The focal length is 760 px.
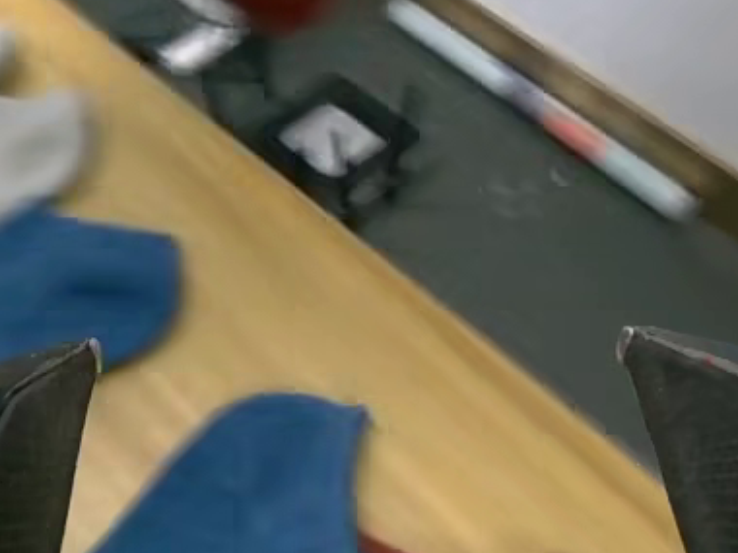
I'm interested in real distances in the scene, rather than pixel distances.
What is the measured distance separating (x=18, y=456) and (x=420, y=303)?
229 millimetres

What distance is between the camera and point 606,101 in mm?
1134

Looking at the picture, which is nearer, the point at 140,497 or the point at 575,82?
the point at 140,497

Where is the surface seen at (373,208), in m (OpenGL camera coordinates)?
(0.006, 0.100, -1.129)

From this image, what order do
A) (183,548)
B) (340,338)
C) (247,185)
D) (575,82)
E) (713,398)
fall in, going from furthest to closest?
(575,82), (247,185), (340,338), (183,548), (713,398)

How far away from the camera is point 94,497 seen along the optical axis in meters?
0.251

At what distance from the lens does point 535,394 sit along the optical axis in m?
0.275

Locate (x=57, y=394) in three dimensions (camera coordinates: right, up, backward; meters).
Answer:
(-0.037, -0.014, -0.086)

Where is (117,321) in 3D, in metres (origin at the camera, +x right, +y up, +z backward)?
(-0.097, -0.017, -0.283)

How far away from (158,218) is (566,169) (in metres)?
0.941

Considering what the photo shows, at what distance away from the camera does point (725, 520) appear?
0.084 meters

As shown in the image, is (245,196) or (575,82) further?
(575,82)

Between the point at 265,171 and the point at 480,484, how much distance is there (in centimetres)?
16.1

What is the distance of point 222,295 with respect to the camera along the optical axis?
11.69 inches

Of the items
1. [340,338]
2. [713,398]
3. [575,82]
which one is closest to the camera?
[713,398]

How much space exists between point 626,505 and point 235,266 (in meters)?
0.166

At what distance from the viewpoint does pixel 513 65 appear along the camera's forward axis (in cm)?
123.9

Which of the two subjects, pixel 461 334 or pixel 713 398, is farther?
pixel 461 334

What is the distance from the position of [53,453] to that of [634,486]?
217 mm

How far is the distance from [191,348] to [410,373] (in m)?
0.083

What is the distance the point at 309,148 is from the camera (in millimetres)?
1139

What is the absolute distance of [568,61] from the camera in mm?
1153

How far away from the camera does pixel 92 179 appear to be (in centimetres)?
32.9
